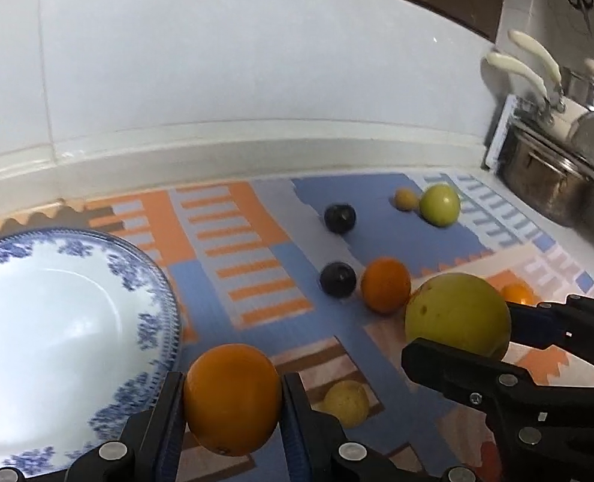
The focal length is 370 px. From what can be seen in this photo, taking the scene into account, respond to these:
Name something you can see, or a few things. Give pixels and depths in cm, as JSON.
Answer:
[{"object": "small brownish fruit", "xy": [346, 402], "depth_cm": 17.9}]

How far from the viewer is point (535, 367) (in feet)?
0.847

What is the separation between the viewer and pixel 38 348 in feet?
0.592

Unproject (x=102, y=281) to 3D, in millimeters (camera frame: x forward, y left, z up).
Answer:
(233, 136, -27)

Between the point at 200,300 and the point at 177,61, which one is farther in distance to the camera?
the point at 177,61

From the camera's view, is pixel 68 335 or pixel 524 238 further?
pixel 524 238

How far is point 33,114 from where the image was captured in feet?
0.873

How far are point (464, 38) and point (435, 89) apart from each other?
0.361ft

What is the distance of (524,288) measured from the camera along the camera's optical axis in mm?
300

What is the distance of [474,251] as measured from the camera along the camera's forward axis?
15.28 inches

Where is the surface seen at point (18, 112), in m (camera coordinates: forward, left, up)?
(0.255, 0.247, 0.132)

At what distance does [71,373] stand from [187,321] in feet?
0.276

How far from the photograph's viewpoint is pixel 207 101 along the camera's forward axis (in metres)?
0.360

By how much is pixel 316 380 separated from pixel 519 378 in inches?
5.18

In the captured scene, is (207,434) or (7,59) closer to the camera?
(207,434)

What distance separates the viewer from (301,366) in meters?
0.219

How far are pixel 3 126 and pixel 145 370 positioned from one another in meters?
0.274

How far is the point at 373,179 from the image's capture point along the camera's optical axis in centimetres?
47.1
